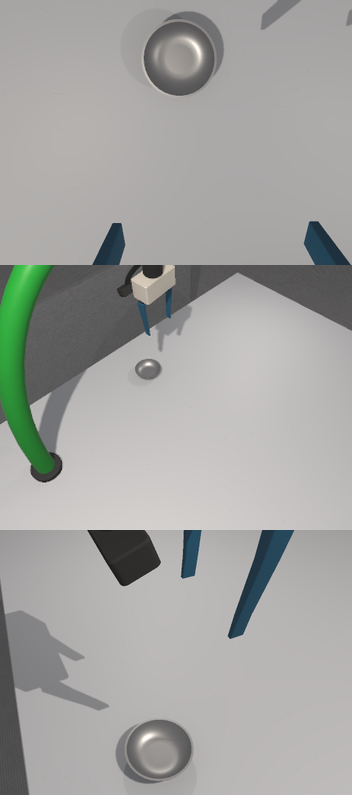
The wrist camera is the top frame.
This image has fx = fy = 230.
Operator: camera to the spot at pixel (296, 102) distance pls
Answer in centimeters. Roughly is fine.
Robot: Somewhere near 35 cm.
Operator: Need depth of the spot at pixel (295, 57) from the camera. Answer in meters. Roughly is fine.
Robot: The camera is 0.32 m from the spot at pixel (295, 57).
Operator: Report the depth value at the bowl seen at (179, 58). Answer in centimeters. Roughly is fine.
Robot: The depth is 32 cm.
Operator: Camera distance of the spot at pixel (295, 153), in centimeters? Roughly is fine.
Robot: About 38 cm.
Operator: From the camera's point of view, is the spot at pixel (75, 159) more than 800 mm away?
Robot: no
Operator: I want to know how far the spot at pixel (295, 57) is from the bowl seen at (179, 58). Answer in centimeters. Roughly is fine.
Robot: It's about 16 cm.
